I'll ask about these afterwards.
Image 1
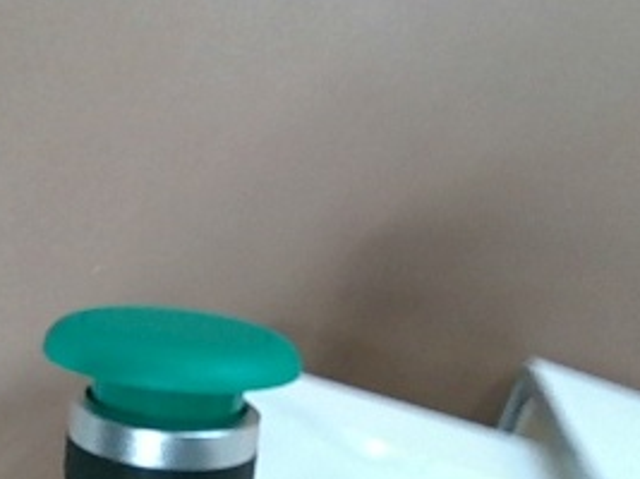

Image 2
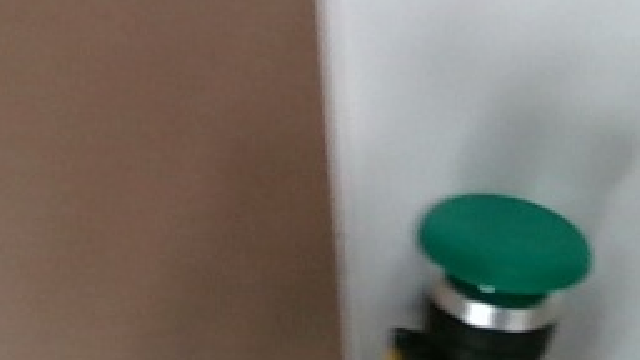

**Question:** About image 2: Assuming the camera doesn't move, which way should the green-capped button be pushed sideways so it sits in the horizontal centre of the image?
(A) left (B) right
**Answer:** A

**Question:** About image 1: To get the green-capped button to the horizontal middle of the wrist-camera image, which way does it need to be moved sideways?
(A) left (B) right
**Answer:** B

